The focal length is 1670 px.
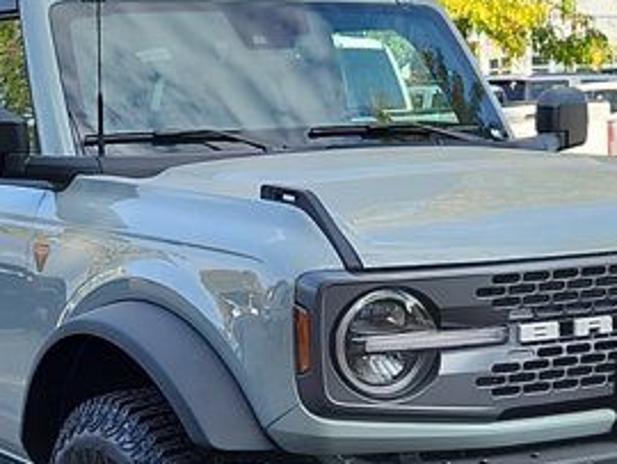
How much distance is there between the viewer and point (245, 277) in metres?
3.57

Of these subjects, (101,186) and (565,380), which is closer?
(565,380)

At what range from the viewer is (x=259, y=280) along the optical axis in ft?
11.6

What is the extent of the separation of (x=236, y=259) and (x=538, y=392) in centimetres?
71

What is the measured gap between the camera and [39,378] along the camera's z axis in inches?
171

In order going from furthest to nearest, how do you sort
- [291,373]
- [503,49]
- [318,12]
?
[503,49] → [318,12] → [291,373]

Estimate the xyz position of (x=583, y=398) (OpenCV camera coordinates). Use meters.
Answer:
(0.59, 0.36, 3.58)

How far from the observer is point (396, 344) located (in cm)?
340

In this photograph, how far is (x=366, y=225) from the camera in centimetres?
353

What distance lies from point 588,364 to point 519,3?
11784mm

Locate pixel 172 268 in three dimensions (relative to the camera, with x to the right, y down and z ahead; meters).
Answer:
(-0.31, 0.08, 3.84)

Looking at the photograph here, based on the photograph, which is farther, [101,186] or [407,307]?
[101,186]

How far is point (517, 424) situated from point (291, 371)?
19.4 inches

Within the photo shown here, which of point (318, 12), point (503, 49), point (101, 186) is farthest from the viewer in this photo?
point (503, 49)

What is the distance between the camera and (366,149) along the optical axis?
186 inches

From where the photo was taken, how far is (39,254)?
4.46 m

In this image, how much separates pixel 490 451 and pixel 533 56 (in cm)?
1409

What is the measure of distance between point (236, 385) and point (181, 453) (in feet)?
0.92

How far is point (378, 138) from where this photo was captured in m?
4.95

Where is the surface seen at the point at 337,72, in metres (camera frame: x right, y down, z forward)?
(0.09, -0.49, 5.13)

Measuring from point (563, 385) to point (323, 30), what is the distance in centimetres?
197

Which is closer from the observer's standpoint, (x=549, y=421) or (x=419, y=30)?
(x=549, y=421)

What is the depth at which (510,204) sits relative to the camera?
3748 mm
